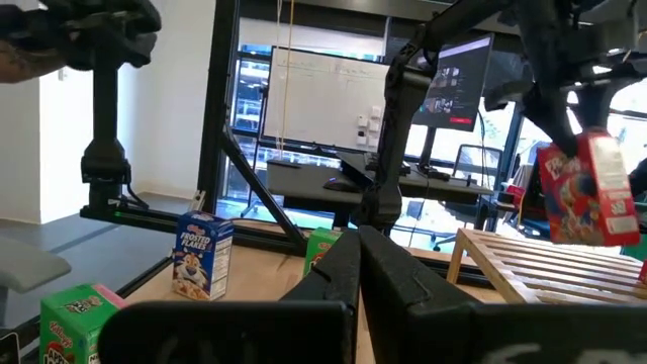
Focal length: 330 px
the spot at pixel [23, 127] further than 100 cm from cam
Yes.
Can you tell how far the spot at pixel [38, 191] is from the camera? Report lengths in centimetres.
257.1 cm.
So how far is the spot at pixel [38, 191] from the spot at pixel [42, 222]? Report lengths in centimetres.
26.1 cm.
